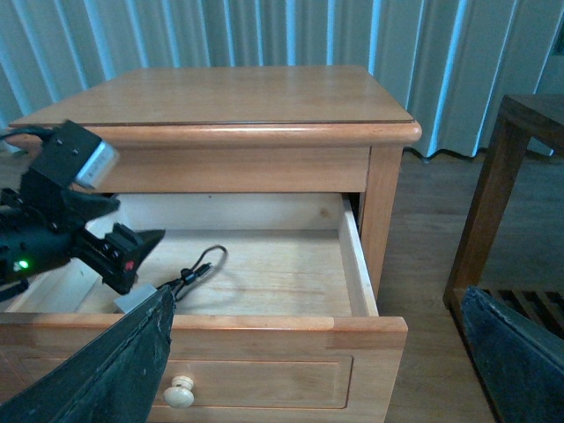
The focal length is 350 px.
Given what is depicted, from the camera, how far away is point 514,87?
1.43 m

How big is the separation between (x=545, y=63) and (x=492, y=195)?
1042 millimetres

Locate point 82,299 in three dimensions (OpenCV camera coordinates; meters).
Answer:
(-0.249, 0.104, 0.434)

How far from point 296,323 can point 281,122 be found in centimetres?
23.1

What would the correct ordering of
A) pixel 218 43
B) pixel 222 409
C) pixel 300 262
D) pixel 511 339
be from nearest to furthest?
1. pixel 511 339
2. pixel 222 409
3. pixel 300 262
4. pixel 218 43

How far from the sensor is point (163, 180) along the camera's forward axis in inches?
17.57

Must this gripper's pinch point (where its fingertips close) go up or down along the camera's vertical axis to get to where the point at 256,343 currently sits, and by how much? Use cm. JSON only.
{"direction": "down", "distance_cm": 7.8}

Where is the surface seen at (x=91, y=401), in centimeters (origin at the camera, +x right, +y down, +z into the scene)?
(-3.4, 3.3, 6.2)

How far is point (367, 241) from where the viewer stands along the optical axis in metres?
0.50

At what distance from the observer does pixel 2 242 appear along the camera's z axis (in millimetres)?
233

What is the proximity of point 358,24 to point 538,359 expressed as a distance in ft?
5.23

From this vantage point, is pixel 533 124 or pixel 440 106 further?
pixel 440 106

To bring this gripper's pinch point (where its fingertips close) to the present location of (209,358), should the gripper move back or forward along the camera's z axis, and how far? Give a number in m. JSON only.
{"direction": "forward", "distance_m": 0.186}

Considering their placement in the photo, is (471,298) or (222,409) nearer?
(471,298)

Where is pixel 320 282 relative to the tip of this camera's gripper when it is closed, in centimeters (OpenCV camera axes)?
(4.1, 6.4, 35.6)

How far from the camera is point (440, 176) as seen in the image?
148.4 centimetres

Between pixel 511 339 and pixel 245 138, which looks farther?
pixel 245 138

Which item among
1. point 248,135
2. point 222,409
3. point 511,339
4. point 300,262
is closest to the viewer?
point 511,339

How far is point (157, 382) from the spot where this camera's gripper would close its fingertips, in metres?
0.05

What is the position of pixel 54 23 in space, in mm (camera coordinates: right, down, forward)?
(-937, -790, 1427)

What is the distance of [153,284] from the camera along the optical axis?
1.508ft

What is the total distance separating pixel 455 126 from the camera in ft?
5.17

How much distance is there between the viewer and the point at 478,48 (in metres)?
1.38

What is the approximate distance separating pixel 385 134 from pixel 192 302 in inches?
12.03

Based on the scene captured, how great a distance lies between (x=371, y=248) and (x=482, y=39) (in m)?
1.30

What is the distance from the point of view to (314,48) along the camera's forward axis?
58.71 inches

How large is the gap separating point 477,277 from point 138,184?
0.73 metres
